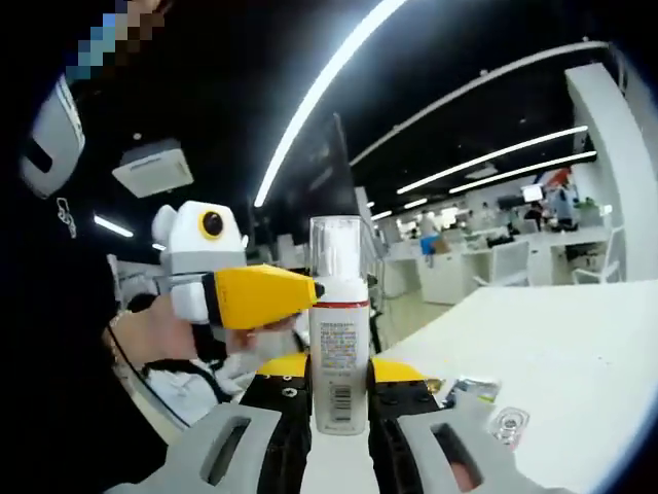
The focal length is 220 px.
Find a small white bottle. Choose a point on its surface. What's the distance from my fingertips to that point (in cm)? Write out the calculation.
Where the fingertips would meet: at (360, 345), depth ≈ 12.8 cm
Small white bottle: at (339, 319), depth ≈ 9.4 cm
Ahead = object depth − fingertip depth = 9.4 − 12.8 = -3.4 cm
Right of the fingertips ≈ -1.2 cm
Down from the fingertips ≈ -2.7 cm
Straight-line distance = √(ahead² + right² + down²) = √((-3.4)² + (-1.2)² + (-2.7)²) = 4.5 cm
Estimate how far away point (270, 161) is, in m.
3.020
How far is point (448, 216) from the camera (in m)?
5.324
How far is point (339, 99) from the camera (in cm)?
216.8
